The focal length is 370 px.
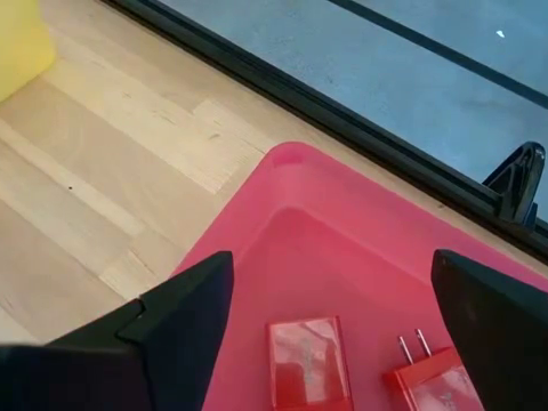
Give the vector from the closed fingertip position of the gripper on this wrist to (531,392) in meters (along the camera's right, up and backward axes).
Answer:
(0.028, -0.016, 0.043)

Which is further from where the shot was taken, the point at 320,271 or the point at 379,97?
the point at 379,97

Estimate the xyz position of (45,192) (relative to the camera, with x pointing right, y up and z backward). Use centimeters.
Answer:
(-16.8, 1.0, -28.6)

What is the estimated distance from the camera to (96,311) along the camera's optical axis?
0.818ft

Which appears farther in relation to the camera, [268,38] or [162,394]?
[268,38]

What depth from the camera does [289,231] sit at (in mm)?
273

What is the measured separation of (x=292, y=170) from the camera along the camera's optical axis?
0.247 metres

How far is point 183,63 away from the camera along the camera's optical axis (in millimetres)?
343

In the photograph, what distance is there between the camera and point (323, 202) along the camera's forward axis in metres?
0.266

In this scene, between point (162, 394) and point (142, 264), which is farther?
point (142, 264)

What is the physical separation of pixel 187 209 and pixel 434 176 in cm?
18.8

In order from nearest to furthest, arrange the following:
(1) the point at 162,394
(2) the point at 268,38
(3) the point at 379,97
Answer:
(1) the point at 162,394, (3) the point at 379,97, (2) the point at 268,38

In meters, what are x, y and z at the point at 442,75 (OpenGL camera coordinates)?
(0.609, 0.468, -1.292)

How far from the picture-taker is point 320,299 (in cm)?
25.2

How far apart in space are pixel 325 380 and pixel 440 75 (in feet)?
4.445

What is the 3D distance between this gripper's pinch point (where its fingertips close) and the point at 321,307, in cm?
15.1

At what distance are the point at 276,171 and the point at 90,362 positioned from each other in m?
0.202

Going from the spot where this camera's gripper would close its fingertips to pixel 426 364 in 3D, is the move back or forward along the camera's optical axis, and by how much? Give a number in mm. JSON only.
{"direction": "forward", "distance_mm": 104}

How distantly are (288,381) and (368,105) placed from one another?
3.808 ft

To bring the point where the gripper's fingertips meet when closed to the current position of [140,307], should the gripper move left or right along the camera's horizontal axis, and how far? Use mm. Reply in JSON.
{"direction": "left", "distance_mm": 44}

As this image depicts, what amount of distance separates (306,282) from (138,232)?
0.125m

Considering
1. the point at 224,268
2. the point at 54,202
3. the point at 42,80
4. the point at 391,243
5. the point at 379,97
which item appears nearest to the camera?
the point at 224,268

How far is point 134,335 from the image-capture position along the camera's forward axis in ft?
0.205

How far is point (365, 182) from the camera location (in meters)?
0.219

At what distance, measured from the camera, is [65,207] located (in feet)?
0.921

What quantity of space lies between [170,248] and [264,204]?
7.2 centimetres

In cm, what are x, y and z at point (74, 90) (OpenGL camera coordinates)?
(-16.8, 9.8, -32.8)
